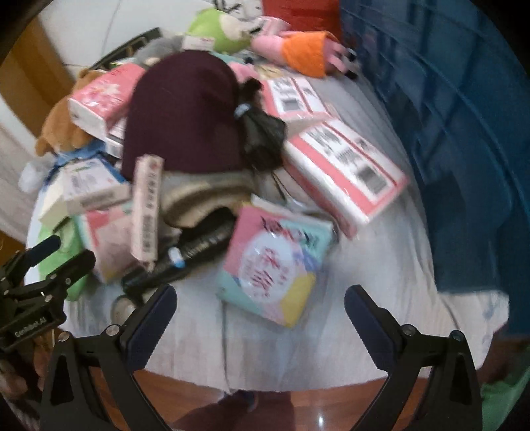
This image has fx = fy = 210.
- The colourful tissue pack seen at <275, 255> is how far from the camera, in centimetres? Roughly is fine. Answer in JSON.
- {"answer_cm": 14}
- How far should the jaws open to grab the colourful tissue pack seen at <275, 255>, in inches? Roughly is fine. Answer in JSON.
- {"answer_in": 3}
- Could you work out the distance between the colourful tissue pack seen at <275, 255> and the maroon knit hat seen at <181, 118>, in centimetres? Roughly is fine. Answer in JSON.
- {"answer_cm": 15}
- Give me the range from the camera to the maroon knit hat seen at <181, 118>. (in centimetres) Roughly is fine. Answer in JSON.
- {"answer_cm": 16}
